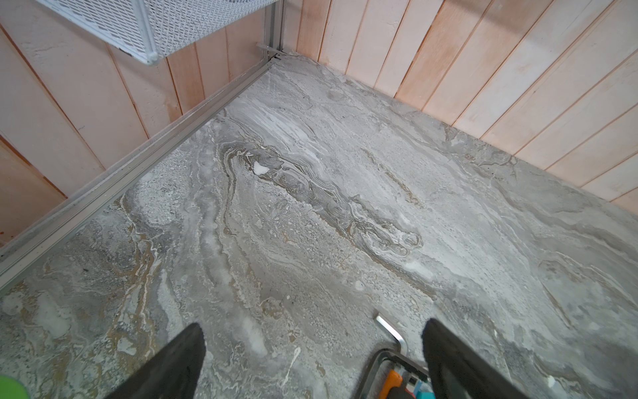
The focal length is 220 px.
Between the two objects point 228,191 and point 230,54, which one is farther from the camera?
point 230,54

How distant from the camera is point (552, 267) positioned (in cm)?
31.5

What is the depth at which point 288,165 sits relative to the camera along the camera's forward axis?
1.017 feet

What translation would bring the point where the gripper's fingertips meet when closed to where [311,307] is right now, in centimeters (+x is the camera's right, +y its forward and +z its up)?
(-0.1, 12.6, -4.3)

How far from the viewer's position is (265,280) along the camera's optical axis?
225 mm

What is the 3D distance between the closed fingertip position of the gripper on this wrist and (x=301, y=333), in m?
0.13

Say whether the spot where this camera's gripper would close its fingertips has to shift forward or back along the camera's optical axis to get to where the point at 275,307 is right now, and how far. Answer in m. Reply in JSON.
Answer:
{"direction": "forward", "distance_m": 0.120}

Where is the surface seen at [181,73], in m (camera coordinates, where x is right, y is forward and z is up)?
(-0.201, 0.341, 0.187)

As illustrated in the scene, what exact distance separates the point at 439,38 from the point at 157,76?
0.47m

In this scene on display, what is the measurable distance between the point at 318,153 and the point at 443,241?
0.673 feet

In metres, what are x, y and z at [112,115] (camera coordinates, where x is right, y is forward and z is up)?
(-0.249, 0.277, 0.104)

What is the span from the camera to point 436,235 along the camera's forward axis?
301 mm

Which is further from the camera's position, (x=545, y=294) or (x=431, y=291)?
(x=545, y=294)

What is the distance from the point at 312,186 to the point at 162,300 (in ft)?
0.64

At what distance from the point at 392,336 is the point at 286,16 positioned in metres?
0.57

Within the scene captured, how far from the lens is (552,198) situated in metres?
0.40

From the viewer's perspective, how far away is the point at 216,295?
209mm

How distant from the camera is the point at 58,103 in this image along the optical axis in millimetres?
226

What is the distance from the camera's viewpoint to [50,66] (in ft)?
0.69

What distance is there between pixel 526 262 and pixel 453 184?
0.14 m

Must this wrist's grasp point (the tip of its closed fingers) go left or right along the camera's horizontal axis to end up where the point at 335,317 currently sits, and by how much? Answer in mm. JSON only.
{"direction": "right", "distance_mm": 23}

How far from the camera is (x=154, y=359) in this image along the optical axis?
0.241 feet

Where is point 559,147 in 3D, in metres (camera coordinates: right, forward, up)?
(0.480, 0.435, 0.105)

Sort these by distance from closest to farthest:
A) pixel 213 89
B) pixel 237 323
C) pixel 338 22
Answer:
1. pixel 237 323
2. pixel 213 89
3. pixel 338 22

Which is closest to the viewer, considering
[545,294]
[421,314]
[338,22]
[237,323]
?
[237,323]

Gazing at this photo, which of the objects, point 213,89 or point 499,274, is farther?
point 213,89

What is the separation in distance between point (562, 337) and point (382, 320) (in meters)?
0.23
